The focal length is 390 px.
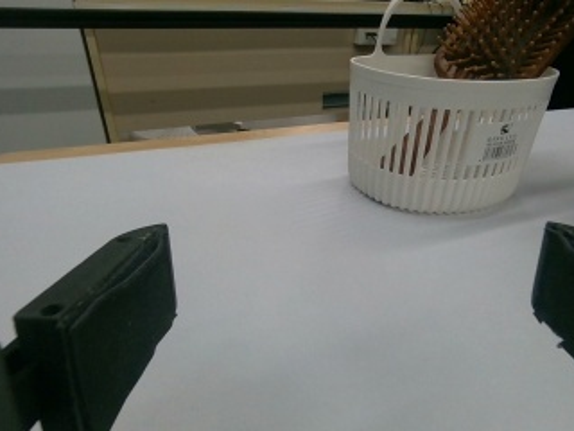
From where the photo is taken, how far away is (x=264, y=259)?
0.247 metres

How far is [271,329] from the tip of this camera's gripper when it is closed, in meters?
0.099

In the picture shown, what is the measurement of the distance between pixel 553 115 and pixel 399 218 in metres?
0.418

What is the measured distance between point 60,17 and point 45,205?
2.611ft

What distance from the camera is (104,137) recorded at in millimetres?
1341

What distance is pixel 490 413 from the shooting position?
153mm

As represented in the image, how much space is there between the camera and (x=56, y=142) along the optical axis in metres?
1.290

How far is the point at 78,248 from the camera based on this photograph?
25.7cm

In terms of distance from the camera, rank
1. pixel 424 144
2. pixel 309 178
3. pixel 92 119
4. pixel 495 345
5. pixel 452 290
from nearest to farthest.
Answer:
pixel 495 345 → pixel 452 290 → pixel 424 144 → pixel 309 178 → pixel 92 119

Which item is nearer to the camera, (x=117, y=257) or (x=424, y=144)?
(x=117, y=257)

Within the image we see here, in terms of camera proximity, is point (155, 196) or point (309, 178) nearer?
point (155, 196)

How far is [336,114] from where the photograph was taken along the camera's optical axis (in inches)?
63.76

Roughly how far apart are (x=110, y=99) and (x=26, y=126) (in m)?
0.256

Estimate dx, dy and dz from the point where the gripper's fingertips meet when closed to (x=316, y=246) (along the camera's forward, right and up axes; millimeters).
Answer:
(146, 3, -13)

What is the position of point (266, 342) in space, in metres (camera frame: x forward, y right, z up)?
(0.189, -0.010, -0.061)

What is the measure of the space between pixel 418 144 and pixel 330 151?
15.3cm

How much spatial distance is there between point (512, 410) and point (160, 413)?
5.64 inches

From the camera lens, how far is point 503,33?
0.281m

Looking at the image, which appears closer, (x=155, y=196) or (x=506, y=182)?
(x=506, y=182)

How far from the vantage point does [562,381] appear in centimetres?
16.5

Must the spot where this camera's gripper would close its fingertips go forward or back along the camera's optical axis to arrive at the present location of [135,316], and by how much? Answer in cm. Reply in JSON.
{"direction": "back", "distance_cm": 3.5}

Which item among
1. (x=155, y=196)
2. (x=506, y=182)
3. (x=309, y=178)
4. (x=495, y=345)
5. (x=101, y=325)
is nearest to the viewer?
(x=101, y=325)

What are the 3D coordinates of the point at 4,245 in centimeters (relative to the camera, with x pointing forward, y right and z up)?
(26.1, -18.2, -1.9)

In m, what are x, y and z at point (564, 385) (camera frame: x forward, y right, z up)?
(0.163, 0.122, -0.075)

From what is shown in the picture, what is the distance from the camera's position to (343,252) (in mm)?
253

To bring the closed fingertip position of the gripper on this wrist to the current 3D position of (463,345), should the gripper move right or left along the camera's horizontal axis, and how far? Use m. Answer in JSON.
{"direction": "right", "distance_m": 0.069}

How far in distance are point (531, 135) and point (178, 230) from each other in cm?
26.5
